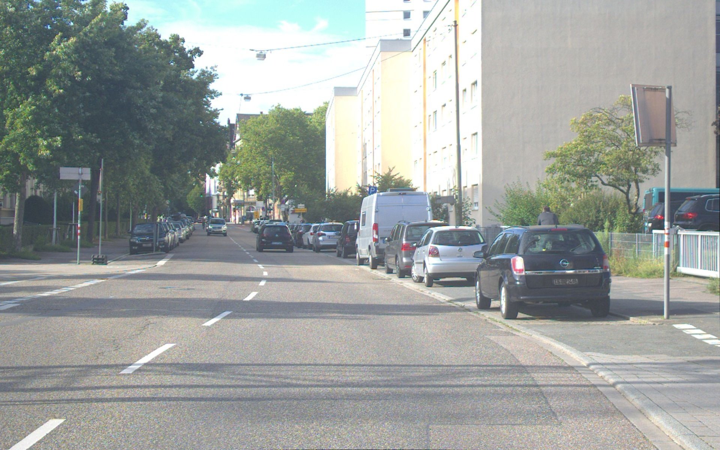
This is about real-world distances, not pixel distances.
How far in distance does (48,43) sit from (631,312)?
1226 inches

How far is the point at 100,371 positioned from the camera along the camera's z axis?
12760 mm

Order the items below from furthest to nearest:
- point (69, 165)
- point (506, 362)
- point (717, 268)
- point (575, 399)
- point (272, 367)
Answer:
point (69, 165) → point (717, 268) → point (506, 362) → point (272, 367) → point (575, 399)

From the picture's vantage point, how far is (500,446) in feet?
27.6

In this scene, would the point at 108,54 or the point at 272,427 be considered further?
the point at 108,54

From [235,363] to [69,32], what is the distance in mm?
35466

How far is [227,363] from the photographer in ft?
44.2

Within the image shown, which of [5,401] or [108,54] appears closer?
[5,401]

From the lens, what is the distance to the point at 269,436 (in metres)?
8.67

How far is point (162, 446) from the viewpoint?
8.31 metres

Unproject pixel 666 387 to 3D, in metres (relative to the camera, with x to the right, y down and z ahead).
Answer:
(2.77, 1.49, 11.53)

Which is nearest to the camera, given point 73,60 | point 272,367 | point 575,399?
point 575,399

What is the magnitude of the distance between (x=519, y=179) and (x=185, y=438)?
193 ft

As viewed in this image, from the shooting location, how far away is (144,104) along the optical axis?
158 feet

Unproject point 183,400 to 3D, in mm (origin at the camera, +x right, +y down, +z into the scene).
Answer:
(-1419, 1461, 10493)

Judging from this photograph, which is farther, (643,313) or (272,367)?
(643,313)

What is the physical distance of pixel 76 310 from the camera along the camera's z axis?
21.3m

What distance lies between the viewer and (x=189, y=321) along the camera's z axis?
63.3 feet

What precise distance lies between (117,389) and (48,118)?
35.9 meters

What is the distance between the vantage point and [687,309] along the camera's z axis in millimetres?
21095

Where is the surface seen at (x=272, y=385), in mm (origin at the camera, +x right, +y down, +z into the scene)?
(-759, 1467, 11493)

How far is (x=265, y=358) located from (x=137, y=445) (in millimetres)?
5490

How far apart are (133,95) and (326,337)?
109 ft
